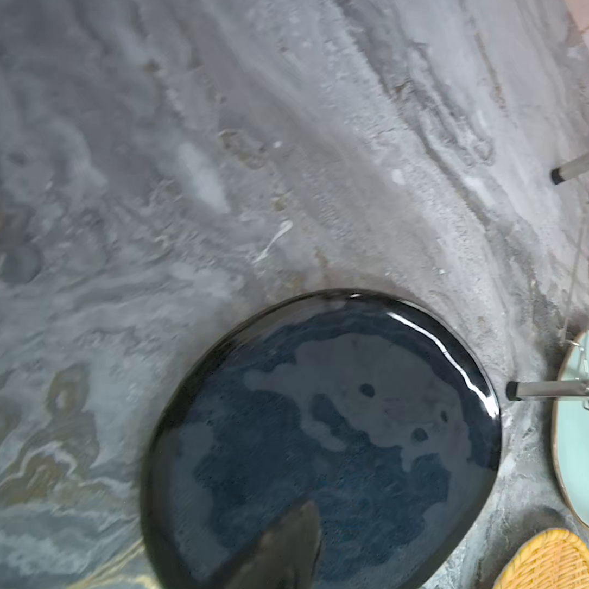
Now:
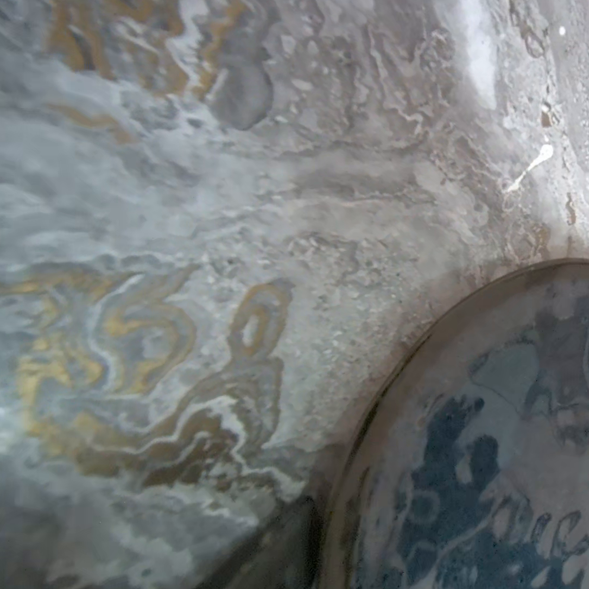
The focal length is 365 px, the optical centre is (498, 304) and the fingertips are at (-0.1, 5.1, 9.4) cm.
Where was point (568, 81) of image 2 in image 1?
[293, 174]
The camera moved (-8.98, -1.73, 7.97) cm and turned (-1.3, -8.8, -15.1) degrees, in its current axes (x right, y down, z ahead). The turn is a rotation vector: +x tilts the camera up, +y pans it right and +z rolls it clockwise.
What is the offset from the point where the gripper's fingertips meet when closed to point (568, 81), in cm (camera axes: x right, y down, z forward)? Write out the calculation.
In image 1: (293, 174)
Lens distortion: small
With the camera's turn undone = (293, 174) rotated by (1.3, 8.8, 15.1) degrees = (398, 134)
Shift in x = 398 - 568 = -170 px
Pixels from centre = 398 - 498 = -100 px
Depth = (focal length * move right - pixels from centre * move ahead) / shift = (365 * (-8.98) - (-100) * 7.97) / (-170) = (-3277.7 - (-797)) / (-170) = -2480.7 / (-170) = 14.6 cm
Right of the camera: about 2.8 cm
Down from the camera: about -8.3 cm
Offset = (right, down, depth) - fingertips = (2.8, -8.3, 14.6) - (-0.1, 5.1, 9.4) = (2.9, -13.4, 5.2) cm
Would the fingertips close on that exact spot? no
